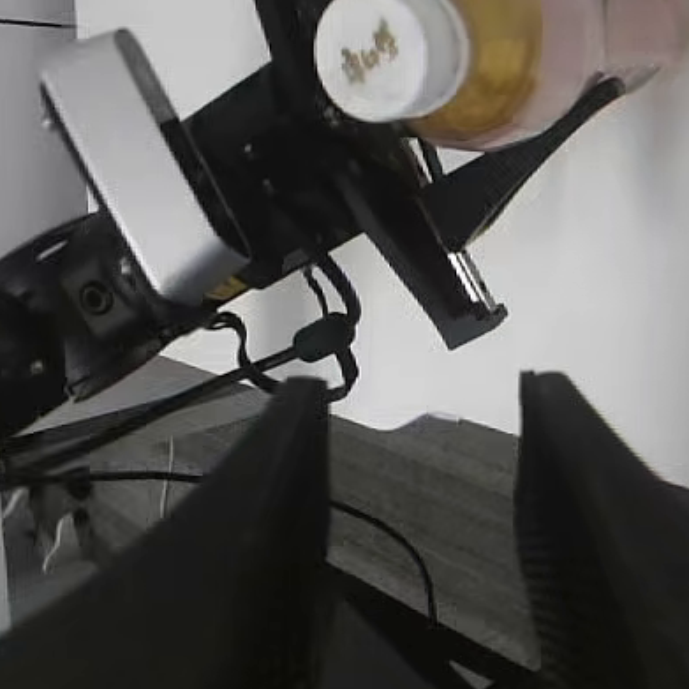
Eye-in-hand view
Q: How far is the cap at (379, 51) beyond where the jaws currently end, along the gripper axis? Give it in centimetres. Round it. Say it as you would aloud.
A: ten centimetres
Q: How much up-down offset separates the cap at (379, 51) from the TCP's approach line in the tool frame? Give it in centimetres. Round it. Say it as you would aloud.
A: three centimetres up
